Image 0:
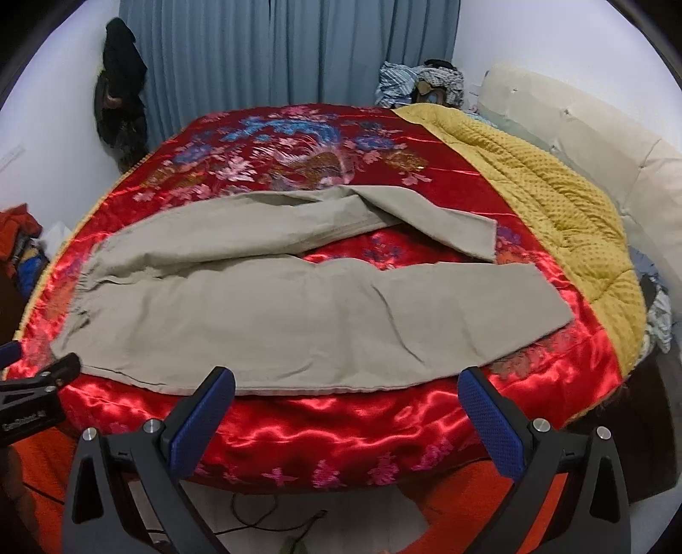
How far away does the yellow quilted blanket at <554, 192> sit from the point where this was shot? 57.2 cm.
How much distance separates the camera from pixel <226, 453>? 19.7 cm.
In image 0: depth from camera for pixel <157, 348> 26.4 cm.
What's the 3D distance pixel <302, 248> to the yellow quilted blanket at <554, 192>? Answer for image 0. 76.8 cm.
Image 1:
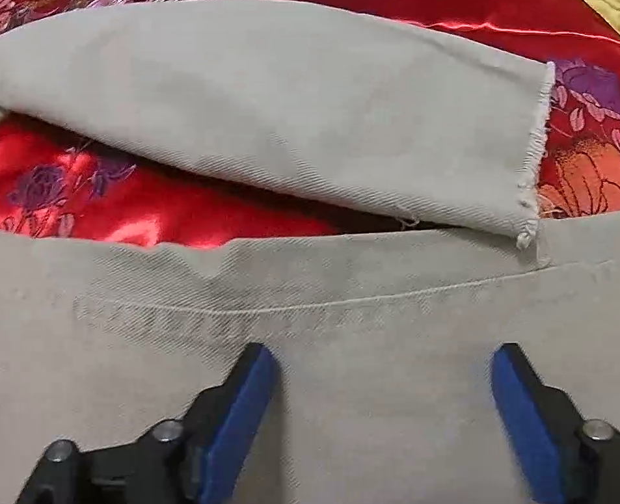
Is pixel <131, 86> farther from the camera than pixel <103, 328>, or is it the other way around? Pixel <131, 86>.
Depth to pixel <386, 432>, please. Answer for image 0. 22.5 cm.
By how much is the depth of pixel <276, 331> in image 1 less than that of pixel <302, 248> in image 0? 29.0 cm.
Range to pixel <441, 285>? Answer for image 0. 36.6 cm.
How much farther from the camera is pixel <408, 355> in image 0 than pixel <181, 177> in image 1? 14.1 cm.
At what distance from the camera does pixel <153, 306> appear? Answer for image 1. 12.1 cm.
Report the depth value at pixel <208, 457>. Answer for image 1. 7.0 cm.
